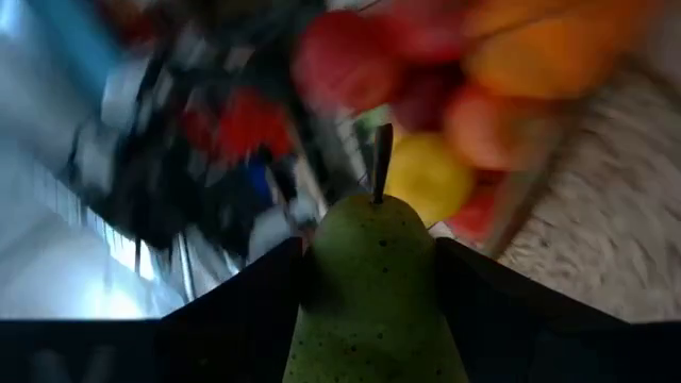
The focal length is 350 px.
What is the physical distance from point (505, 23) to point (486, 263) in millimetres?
145

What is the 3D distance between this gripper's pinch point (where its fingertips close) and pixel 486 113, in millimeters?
160

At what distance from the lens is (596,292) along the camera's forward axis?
321 millimetres

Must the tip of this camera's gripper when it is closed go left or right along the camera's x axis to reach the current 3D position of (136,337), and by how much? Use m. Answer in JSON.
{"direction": "left", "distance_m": 0.031}

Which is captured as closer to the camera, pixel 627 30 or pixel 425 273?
pixel 425 273

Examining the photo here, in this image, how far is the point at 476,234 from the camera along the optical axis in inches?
12.54

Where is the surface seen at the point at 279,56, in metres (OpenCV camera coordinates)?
(-0.106, -0.230, 0.574)

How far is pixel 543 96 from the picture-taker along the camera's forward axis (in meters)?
0.191

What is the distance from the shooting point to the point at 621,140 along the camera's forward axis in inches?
8.73

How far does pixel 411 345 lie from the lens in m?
0.084

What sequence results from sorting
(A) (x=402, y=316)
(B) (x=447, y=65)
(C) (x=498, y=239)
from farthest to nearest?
(C) (x=498, y=239)
(B) (x=447, y=65)
(A) (x=402, y=316)

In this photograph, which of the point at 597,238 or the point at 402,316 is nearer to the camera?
the point at 402,316

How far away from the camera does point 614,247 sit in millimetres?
273

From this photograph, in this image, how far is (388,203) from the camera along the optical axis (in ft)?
0.340

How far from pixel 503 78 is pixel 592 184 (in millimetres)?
131

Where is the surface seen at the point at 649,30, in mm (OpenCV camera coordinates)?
(166, -89, 185)

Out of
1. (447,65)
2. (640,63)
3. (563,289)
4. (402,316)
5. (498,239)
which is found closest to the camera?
(402,316)

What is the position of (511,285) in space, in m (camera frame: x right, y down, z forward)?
(0.035, 0.019, 0.071)

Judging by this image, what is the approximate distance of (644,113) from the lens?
7.97 inches

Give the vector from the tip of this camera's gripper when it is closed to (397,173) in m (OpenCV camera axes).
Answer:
(0.034, -0.036, 0.169)

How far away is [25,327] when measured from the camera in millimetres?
34

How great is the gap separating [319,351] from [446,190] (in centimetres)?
20.8

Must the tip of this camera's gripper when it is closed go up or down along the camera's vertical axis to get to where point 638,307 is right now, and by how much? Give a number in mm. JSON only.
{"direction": "down", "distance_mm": 76}

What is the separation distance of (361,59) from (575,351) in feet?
0.737

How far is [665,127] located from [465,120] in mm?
110

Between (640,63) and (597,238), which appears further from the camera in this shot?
(597,238)

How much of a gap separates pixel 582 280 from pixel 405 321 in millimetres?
329
